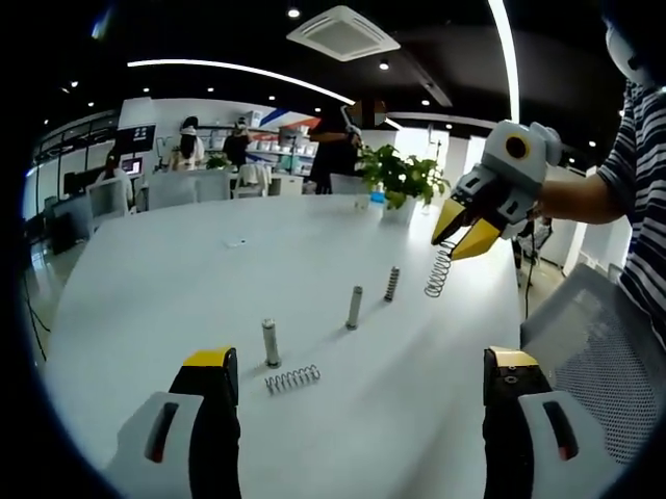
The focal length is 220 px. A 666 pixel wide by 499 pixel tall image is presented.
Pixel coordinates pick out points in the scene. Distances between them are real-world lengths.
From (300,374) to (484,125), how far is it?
468.0cm

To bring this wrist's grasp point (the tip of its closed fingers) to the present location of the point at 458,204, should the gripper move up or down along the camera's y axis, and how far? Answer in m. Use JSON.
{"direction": "up", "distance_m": 0.105}

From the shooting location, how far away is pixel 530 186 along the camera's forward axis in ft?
0.540

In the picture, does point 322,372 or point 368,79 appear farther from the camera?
point 368,79

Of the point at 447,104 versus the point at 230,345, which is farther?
the point at 447,104

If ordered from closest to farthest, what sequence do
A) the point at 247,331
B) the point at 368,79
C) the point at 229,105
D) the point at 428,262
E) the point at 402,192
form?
the point at 247,331 → the point at 428,262 → the point at 402,192 → the point at 368,79 → the point at 229,105

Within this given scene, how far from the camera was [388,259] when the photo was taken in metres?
0.516

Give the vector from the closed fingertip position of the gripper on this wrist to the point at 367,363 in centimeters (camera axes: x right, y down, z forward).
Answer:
(1.4, 5.9, 10.4)

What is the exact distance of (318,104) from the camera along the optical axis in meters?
4.176

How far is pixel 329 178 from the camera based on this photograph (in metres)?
1.541

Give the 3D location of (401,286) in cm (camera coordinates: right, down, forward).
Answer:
(9.2, 5.7, 39.7)

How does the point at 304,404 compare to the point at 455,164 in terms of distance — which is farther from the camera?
the point at 455,164

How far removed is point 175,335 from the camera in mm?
185

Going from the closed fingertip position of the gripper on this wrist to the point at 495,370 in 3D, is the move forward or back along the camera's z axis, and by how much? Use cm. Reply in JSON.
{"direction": "back", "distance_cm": 4.5}

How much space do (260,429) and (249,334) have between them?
12.2cm

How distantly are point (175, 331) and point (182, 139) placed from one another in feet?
7.494

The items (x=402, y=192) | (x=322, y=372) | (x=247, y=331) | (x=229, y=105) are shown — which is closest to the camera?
(x=322, y=372)

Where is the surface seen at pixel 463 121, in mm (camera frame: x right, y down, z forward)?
(2185, -2626, 3294)

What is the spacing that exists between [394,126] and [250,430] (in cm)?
563.4

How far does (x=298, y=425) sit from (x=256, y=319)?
15.0 cm

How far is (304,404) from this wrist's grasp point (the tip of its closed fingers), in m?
0.097

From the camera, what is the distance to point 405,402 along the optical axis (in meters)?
0.173

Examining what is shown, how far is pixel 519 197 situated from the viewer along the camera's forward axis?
0.173 meters

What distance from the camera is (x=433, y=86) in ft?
8.540

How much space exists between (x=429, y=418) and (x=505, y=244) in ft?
3.768

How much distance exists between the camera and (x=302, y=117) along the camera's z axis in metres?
4.337

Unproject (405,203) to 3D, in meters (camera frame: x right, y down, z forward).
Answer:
(0.211, -0.205, 0.827)
